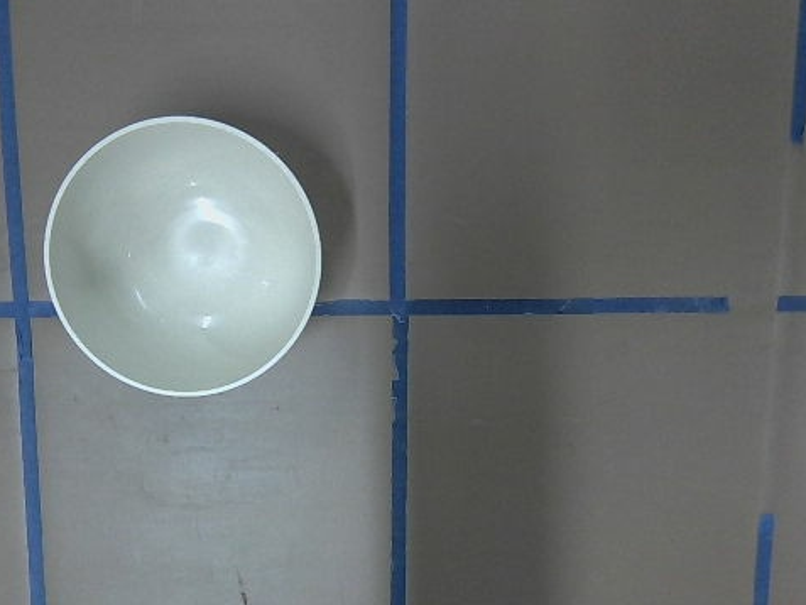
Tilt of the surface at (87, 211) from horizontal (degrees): 71
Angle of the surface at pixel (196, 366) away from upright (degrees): 14
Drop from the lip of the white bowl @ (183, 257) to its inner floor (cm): 6.8
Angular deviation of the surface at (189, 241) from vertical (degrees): 84
